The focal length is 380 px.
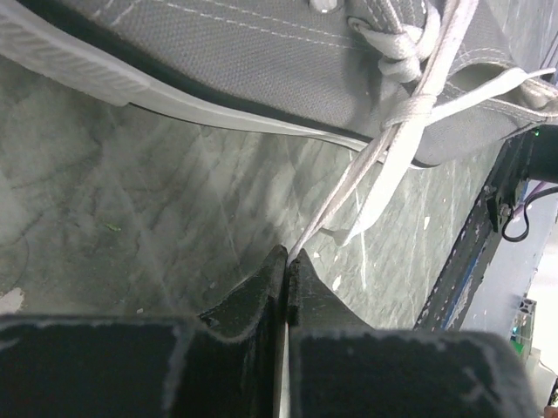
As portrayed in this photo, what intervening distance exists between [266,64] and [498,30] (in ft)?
0.34

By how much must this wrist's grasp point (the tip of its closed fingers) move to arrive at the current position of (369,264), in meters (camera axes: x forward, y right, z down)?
(0.069, 0.049, 0.014)

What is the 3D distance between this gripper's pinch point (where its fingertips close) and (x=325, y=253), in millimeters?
39

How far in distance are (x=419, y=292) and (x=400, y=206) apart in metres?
0.10

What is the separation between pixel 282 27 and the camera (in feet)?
0.30

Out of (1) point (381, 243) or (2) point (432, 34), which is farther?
(1) point (381, 243)

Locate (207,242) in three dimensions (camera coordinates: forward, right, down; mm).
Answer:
(131, -24, 12)

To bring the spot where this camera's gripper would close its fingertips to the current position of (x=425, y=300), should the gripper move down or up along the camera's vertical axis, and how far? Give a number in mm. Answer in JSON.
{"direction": "down", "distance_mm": 57}

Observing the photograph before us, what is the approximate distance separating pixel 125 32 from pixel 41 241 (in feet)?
0.18

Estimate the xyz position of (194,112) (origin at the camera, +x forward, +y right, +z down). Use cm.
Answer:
(9.7, -2.1, -2.4)

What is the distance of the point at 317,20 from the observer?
0.316 feet

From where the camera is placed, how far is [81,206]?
0.329 ft

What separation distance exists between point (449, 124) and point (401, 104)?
0.177 ft

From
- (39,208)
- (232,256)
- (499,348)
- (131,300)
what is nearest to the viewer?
(499,348)

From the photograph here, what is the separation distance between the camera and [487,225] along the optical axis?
38.0cm

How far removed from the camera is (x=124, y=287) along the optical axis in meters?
0.11

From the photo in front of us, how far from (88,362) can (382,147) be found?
4.13 inches

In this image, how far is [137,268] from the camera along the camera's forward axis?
0.379 feet

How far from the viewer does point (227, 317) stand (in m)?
0.08

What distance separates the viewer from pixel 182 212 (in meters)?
0.12

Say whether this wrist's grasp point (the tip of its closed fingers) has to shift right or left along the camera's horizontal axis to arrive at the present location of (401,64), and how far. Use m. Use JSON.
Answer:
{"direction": "right", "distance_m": 0.030}

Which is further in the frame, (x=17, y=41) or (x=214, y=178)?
(x=214, y=178)

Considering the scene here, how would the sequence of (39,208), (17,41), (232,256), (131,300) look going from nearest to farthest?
(17,41), (39,208), (131,300), (232,256)

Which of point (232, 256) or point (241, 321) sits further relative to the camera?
point (232, 256)

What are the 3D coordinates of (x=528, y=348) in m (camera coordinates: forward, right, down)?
(0.820, 0.578, 0.324)

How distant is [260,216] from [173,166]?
0.04 metres

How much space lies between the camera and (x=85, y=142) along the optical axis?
97 mm
